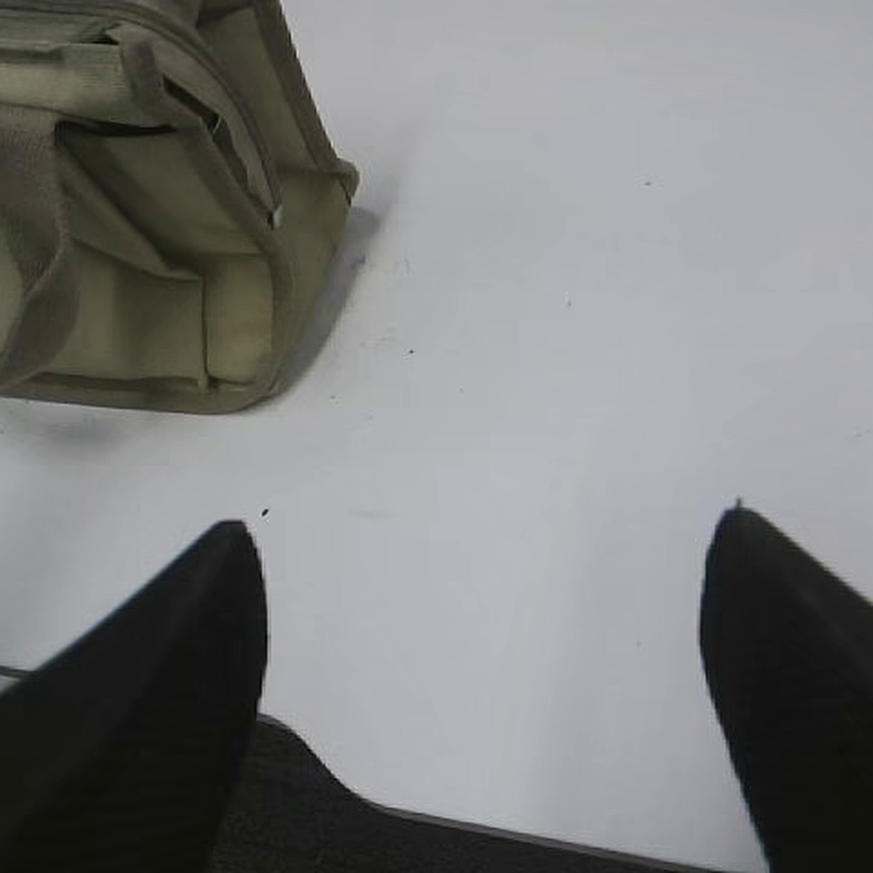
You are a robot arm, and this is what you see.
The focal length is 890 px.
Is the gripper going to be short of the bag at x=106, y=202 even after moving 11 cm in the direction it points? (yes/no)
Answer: Yes
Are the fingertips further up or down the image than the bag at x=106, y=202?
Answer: Down
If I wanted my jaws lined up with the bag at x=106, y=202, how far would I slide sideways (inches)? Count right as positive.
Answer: -5.9
